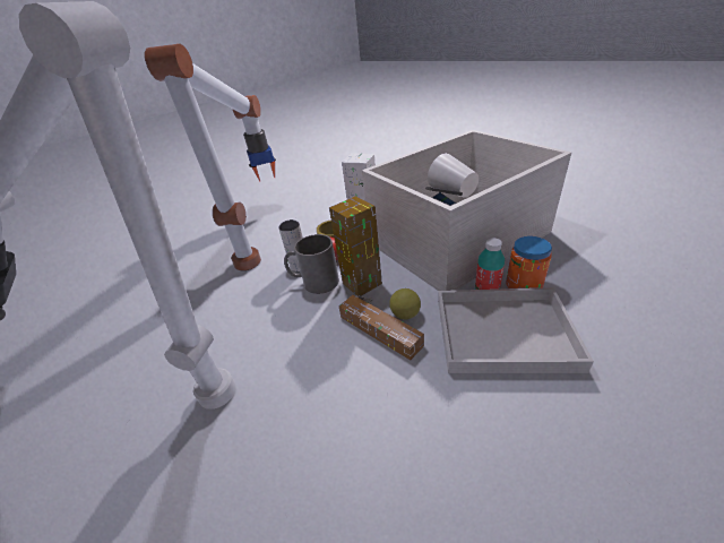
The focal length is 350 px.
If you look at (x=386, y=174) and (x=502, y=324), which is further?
(x=386, y=174)

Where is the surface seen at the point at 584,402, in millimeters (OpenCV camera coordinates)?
(362, 213, 573)

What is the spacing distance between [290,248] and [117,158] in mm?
539

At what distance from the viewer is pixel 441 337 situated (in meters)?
0.711

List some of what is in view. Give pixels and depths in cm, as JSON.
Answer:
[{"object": "box", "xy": [382, 327], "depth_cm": 69.9}, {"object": "tray", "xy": [510, 333], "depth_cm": 69.8}, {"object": "can", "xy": [289, 239], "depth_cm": 87.3}, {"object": "mug", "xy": [315, 266], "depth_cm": 80.9}]

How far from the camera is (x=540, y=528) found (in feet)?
1.467

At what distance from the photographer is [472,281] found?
2.748ft

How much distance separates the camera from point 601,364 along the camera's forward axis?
2.047 feet

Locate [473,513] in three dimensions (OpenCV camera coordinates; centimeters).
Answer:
(14.8, 32.2, 46.8)

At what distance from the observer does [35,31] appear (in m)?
0.283

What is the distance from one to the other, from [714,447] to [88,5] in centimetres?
90.1

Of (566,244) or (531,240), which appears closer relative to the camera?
(531,240)

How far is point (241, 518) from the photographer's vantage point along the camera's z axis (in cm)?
49.2

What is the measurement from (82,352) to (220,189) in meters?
0.476

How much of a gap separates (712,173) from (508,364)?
3.655 feet

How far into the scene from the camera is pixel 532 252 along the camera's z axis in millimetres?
715

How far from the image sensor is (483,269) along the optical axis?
2.436ft

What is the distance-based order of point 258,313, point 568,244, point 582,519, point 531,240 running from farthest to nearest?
point 568,244, point 258,313, point 531,240, point 582,519
